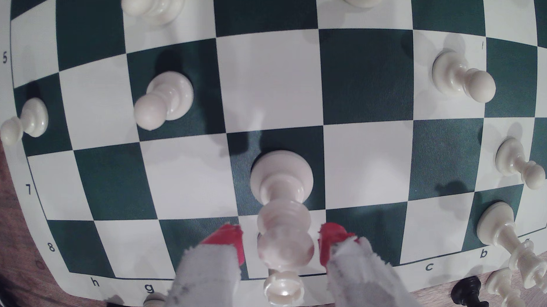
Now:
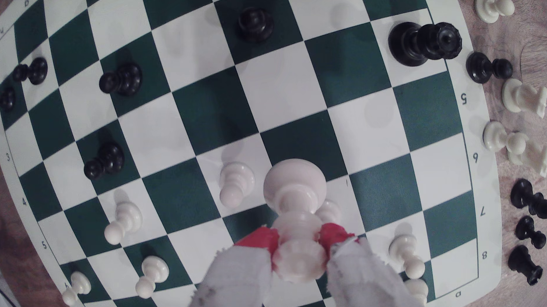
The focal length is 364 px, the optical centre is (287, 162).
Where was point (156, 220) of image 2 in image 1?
[206, 14]
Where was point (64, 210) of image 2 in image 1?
out of view
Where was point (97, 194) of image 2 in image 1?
out of view
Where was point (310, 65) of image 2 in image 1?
out of view
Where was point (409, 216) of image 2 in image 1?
[523, 119]
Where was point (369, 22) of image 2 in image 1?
out of view
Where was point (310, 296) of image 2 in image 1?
[393, 194]
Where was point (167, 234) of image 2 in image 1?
[216, 39]
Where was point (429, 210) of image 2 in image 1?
[539, 120]
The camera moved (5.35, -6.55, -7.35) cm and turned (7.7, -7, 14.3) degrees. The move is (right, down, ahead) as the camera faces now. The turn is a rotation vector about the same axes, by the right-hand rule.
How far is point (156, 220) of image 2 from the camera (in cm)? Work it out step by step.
Match in image 1: (206, 14)
Lens distortion: too large to triangulate
Depth by eye: about 20.1 cm
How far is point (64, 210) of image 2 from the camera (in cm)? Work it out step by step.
Match in image 1: out of view, so can't triangulate
Depth by eye: about 20.1 cm
